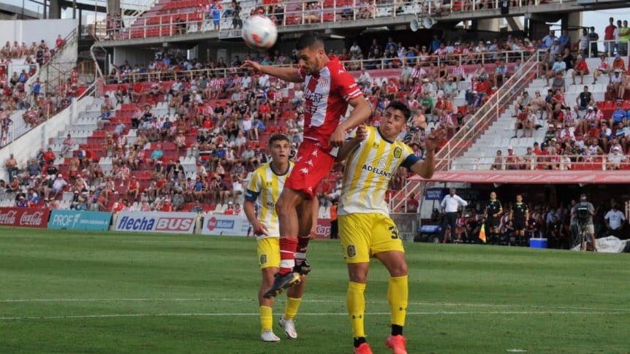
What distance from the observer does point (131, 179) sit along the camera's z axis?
5362cm

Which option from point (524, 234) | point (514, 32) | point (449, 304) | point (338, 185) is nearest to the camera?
point (449, 304)

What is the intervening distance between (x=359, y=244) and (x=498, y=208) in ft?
90.1

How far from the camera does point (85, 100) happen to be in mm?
63844

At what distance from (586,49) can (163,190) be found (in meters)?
19.1

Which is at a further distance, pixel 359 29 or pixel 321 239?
pixel 359 29

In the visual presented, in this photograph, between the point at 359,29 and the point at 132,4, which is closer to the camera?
the point at 359,29

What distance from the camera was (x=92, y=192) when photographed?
178ft

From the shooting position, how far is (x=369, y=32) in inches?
2290

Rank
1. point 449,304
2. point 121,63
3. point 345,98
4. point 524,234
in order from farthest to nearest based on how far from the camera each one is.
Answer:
point 121,63 → point 524,234 → point 449,304 → point 345,98

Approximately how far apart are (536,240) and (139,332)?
88.2ft

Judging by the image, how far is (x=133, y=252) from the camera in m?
28.8

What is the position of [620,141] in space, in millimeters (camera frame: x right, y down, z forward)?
(10280, -1182, 39156)

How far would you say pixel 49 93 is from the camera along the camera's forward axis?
6631 centimetres

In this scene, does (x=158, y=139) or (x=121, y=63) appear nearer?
(x=158, y=139)

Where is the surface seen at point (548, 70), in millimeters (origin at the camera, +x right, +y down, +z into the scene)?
(9185, -4197, 45719)

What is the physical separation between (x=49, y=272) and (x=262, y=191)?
9.37 metres

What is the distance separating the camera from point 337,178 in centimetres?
4512

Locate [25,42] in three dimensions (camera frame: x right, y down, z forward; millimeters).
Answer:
(-18341, -8511, 73562)

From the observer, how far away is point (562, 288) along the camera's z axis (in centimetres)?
1944

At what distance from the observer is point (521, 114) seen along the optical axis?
4375 centimetres

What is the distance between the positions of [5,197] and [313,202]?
156ft

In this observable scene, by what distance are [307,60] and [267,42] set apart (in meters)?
1.76
